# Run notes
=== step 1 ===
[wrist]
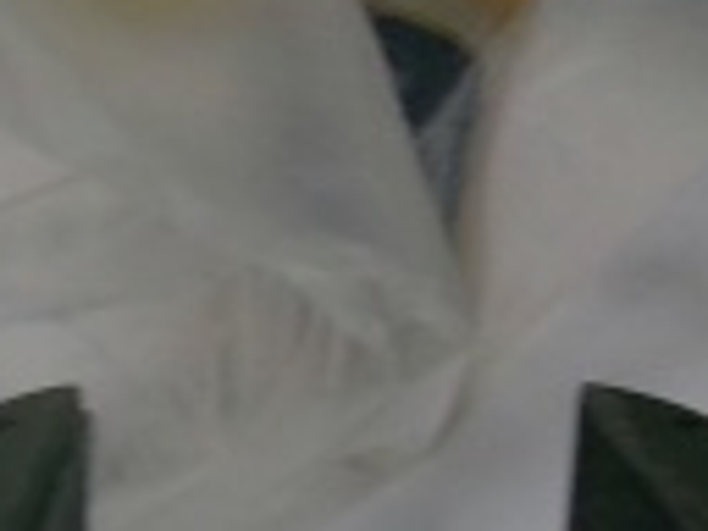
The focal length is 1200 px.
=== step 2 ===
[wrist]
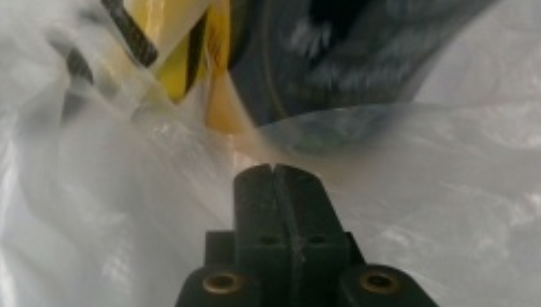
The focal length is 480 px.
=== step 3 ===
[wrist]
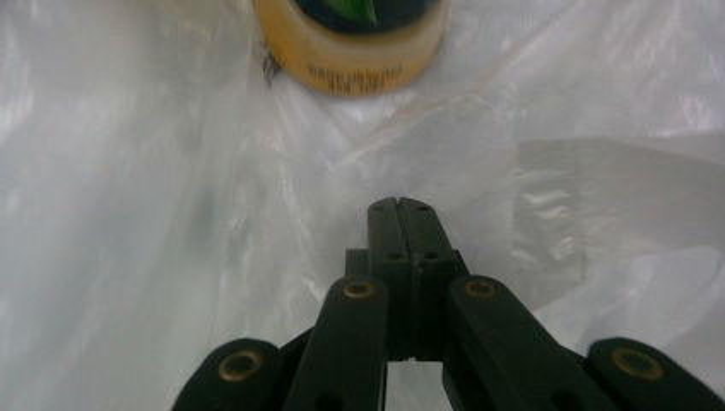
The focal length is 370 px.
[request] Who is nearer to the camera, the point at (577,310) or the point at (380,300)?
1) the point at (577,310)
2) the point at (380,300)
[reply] 2)
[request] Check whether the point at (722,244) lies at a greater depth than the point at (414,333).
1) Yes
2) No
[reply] 1)
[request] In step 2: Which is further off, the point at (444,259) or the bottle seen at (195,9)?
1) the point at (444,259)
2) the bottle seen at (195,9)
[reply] 1)
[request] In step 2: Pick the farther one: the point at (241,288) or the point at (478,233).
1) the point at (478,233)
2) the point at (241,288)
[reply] 1)
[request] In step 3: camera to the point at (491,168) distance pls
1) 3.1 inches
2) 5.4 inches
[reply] 2)
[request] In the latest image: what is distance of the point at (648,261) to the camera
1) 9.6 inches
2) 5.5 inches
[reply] 2)
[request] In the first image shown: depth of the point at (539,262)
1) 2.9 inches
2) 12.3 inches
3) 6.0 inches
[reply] 2)
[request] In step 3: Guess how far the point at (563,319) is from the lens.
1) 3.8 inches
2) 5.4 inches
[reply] 2)
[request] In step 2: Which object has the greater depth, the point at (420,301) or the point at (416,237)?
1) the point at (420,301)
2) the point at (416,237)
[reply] 2)
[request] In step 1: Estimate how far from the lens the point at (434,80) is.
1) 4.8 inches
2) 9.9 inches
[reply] 2)
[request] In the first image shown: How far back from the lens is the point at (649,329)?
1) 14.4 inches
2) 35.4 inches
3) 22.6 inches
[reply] 1)
